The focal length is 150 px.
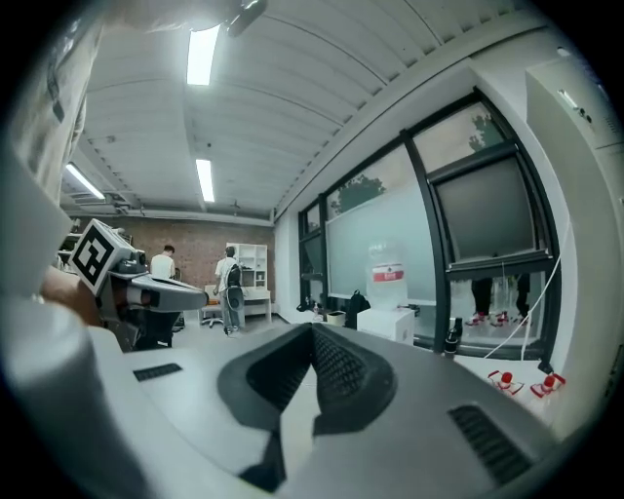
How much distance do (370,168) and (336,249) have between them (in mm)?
1298

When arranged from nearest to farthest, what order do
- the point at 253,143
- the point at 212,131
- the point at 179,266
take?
the point at 212,131, the point at 253,143, the point at 179,266

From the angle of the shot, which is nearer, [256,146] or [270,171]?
[256,146]

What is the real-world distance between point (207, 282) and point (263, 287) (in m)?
1.439

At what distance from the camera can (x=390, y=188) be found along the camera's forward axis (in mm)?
1508

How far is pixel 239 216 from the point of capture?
135.33 inches

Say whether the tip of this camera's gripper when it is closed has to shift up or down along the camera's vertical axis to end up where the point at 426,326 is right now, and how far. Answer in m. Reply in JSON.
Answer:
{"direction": "down", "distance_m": 0.693}

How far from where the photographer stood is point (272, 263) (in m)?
3.930

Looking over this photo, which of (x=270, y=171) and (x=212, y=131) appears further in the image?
(x=270, y=171)

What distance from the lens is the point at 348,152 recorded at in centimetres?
169.2

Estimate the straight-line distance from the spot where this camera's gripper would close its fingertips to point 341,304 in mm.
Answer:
2378

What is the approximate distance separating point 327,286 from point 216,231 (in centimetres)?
309.4

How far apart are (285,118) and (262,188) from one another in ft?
5.395

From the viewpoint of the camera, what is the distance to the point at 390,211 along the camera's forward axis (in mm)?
1510

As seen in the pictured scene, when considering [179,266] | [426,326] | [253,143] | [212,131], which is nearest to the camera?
[426,326]

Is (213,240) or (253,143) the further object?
(213,240)

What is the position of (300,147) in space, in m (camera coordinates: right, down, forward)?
(-0.204, -1.527, 1.900)

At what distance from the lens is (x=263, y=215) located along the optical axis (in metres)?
4.039

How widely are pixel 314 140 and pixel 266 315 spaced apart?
3860 millimetres

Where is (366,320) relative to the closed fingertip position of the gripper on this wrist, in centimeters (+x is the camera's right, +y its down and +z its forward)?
(34.9, 40.7, 78.9)

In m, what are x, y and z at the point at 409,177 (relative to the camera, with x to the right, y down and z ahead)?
(0.998, -0.768, 1.288)

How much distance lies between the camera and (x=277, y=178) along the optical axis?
258.0cm

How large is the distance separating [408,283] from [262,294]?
114.91 inches

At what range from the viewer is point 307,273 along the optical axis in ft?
10.006

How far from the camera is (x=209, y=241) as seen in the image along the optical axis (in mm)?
3249

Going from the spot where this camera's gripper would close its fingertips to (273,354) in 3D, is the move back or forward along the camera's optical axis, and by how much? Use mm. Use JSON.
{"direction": "back", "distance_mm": 41}

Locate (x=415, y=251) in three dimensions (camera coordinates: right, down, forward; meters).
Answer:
(0.982, 0.008, 1.263)
